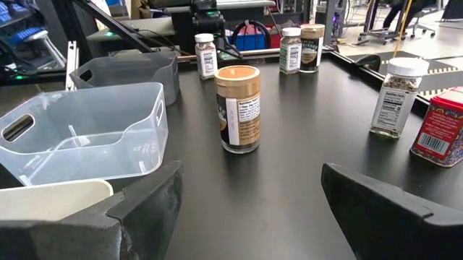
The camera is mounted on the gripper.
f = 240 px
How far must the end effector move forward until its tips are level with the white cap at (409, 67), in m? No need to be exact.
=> It's 0.22m.
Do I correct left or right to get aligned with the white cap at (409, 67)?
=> The white cap at (409, 67)? right.
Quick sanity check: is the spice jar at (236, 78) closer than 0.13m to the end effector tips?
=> No.
